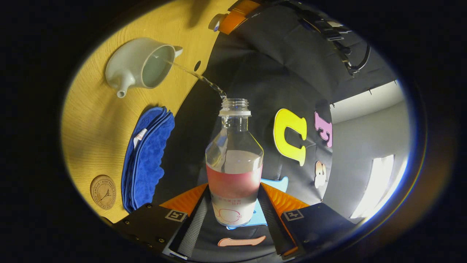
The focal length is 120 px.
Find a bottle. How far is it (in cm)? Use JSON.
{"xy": [234, 151], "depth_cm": 9.9}
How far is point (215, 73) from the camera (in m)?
0.50
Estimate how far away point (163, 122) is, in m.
0.23
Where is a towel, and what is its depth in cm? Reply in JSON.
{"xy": [143, 172], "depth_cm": 19.2}
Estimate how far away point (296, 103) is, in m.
0.71
